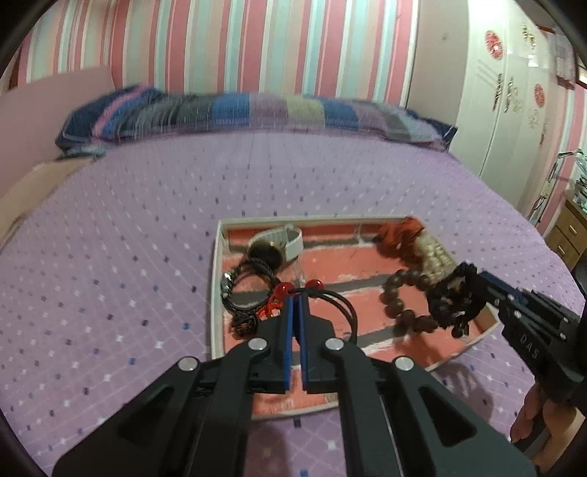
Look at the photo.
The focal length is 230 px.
how far is the purple dotted bedspread at <105, 275> from the watch at <278, 246> in real life
Reply in plain English. Roughly 0.256 meters.
How far should the jaws open to grab the watch at <278, 246>? Reply in plain English. I'd put it at 0.070 meters.
